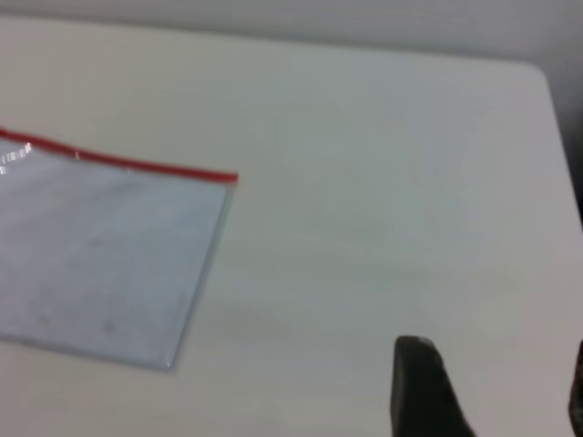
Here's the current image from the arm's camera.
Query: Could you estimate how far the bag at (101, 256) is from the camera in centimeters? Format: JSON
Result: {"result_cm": 57.0}
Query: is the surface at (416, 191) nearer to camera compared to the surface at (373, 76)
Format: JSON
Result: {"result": true}
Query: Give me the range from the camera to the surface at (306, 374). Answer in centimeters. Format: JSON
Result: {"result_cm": 50.6}
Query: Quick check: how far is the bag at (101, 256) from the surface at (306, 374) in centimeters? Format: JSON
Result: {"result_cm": 24.1}
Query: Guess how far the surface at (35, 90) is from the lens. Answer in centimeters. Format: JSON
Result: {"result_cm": 71.1}
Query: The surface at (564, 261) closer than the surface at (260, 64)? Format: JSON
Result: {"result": true}
